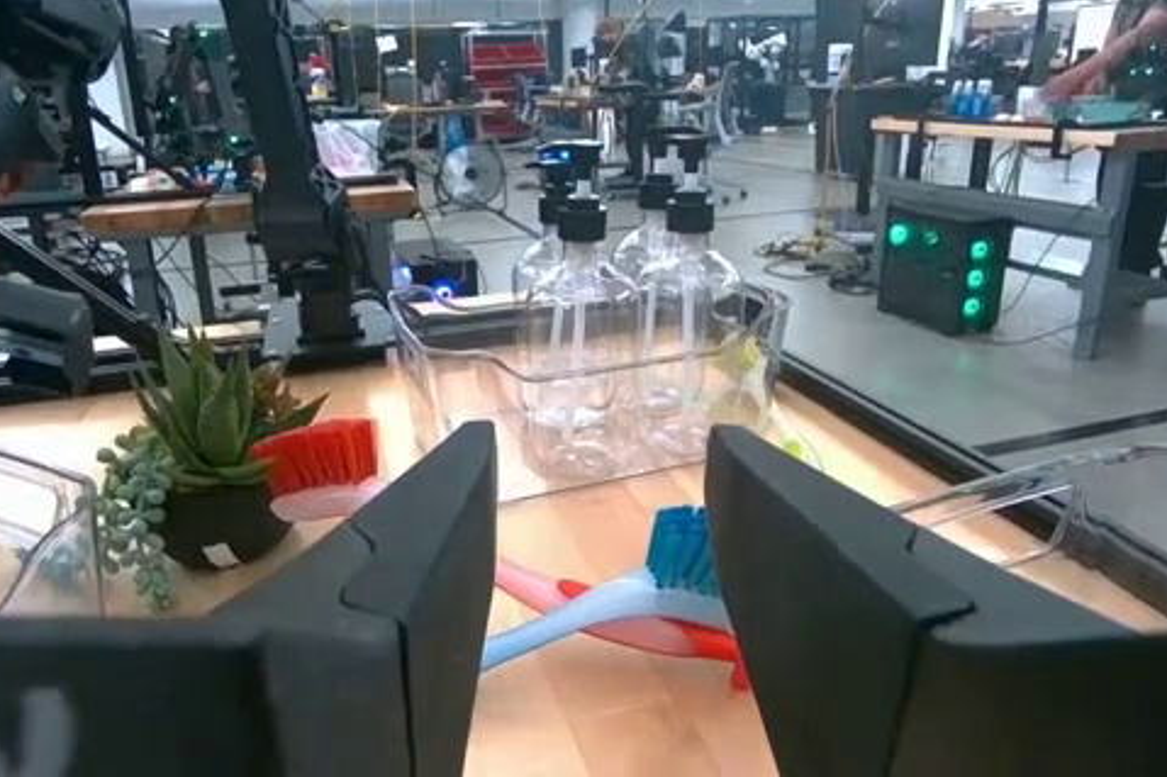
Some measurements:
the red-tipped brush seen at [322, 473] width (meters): 0.057
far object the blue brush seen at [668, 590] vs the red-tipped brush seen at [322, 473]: red-tipped brush
